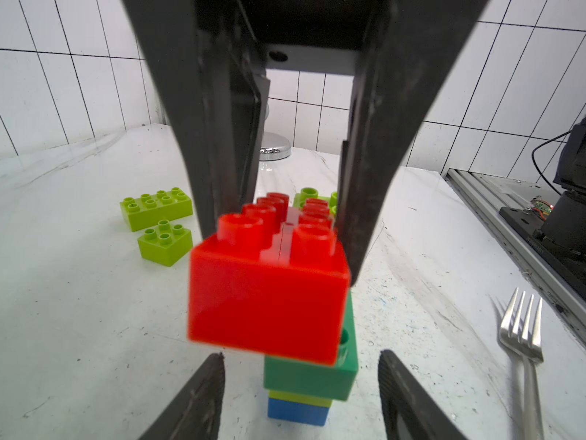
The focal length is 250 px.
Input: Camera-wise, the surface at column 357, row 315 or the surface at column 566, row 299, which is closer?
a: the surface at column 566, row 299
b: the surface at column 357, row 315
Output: b
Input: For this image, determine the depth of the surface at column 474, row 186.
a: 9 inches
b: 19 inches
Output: b
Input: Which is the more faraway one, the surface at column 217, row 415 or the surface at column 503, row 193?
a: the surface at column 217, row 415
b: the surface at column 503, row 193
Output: b
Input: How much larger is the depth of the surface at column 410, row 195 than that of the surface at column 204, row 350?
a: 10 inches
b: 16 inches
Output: a
